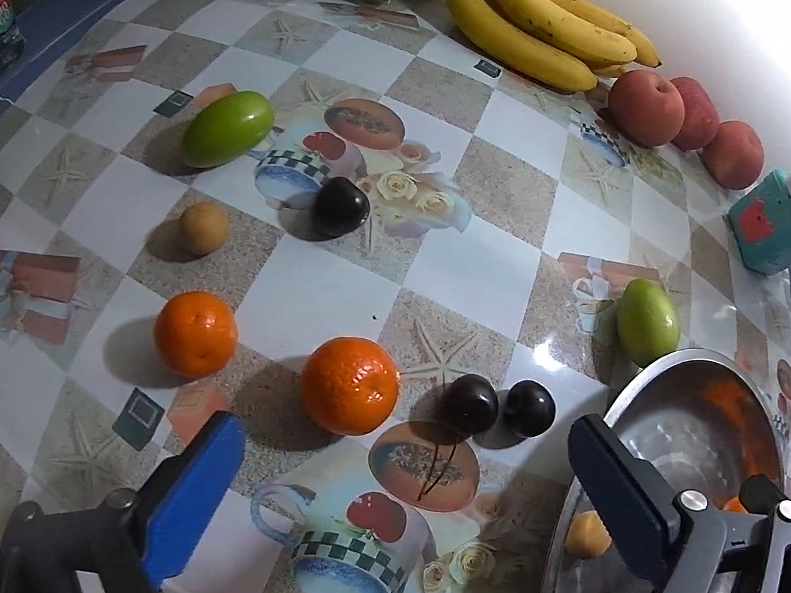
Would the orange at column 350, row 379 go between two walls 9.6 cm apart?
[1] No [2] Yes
2
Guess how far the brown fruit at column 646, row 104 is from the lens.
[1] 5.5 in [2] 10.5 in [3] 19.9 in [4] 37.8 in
2
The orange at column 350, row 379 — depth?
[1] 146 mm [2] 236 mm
1
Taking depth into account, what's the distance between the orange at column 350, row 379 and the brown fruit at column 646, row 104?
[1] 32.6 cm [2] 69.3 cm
1
